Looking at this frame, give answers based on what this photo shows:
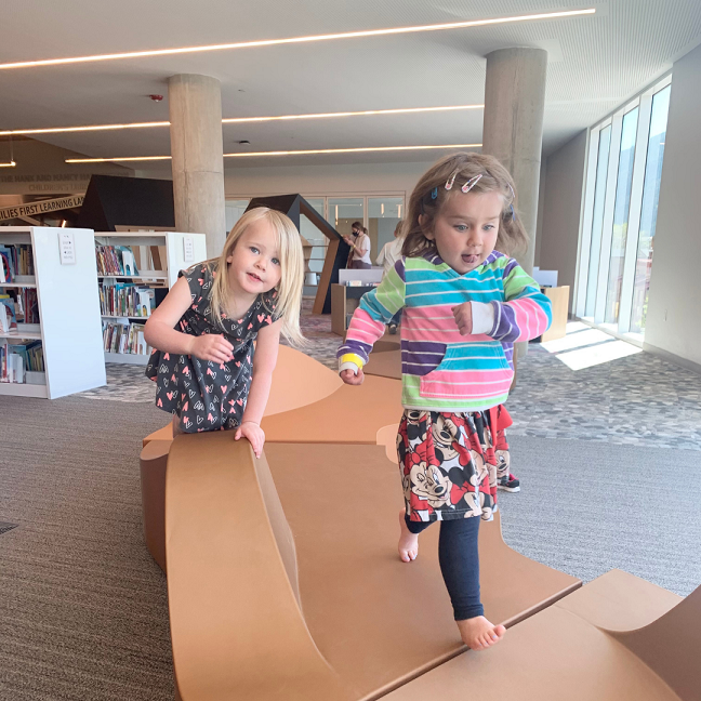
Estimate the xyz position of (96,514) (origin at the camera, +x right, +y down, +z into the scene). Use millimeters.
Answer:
(-1173, 758, 2484)

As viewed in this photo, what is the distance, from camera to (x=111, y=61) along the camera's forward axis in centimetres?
687

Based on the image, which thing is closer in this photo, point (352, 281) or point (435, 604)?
point (435, 604)

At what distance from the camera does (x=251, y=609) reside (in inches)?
40.5

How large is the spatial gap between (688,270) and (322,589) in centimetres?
611

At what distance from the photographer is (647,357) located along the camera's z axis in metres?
6.64

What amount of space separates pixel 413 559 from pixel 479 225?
98 centimetres

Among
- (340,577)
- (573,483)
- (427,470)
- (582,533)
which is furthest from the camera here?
(573,483)

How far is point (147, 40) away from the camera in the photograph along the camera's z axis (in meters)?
6.23

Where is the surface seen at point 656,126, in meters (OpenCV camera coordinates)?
(4.26, -3.13, 7.48)

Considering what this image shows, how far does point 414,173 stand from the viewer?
1448 cm

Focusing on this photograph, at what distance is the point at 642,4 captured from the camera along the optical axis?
5.13 meters

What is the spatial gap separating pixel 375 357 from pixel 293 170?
40.5 feet

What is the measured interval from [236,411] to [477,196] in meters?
0.98

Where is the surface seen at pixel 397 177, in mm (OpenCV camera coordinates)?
(1286, -4715, 14680)

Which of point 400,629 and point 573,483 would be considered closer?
point 400,629

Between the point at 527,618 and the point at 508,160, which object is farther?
the point at 508,160

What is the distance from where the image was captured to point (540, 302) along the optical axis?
1.24 metres

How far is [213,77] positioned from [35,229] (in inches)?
170

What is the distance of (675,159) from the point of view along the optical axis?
625cm

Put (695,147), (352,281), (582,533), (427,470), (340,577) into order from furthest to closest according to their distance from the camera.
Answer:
(352,281) > (695,147) > (582,533) > (340,577) > (427,470)

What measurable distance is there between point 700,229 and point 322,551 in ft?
19.2

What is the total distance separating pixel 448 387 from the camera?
125 centimetres
